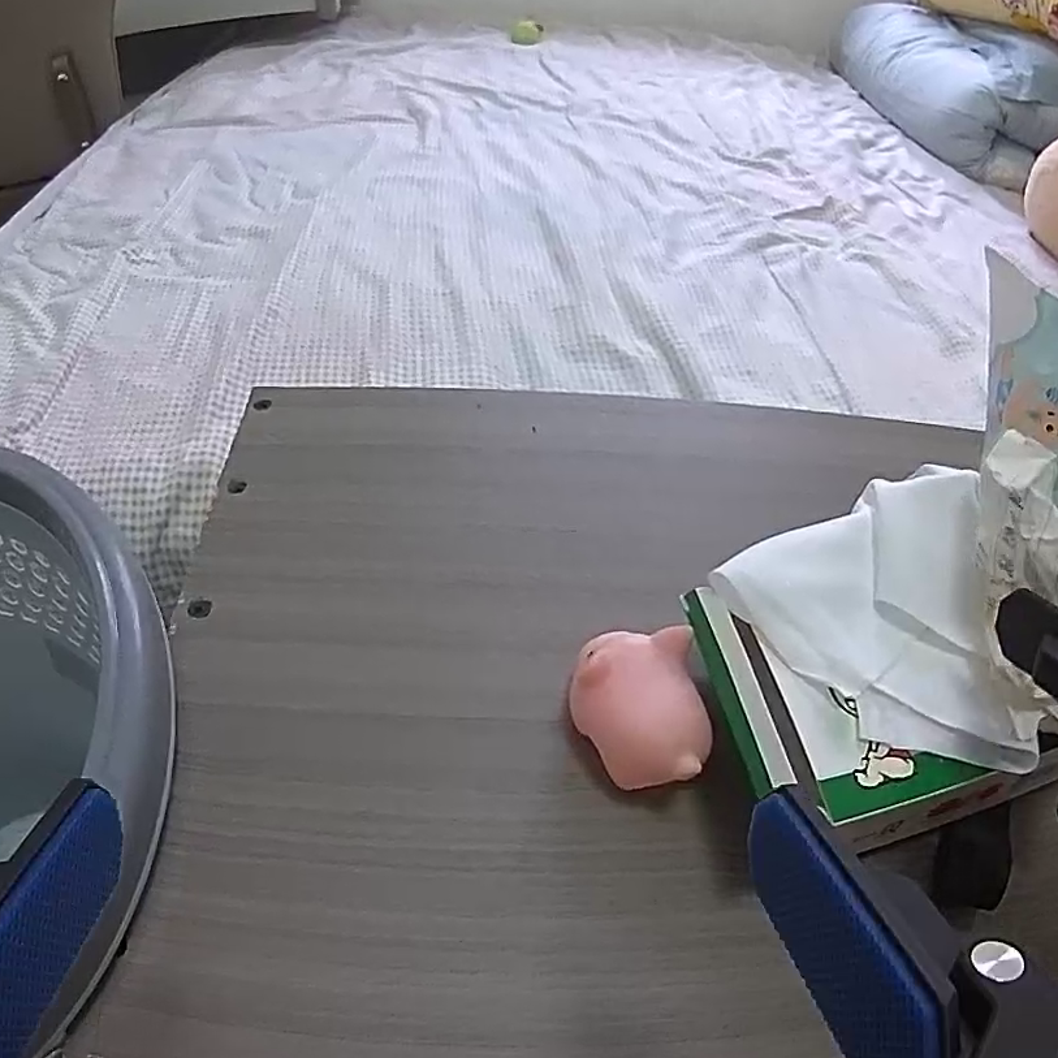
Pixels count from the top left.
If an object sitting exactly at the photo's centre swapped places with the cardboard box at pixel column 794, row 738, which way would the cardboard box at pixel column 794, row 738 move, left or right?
left
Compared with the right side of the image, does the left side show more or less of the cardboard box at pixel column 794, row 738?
less
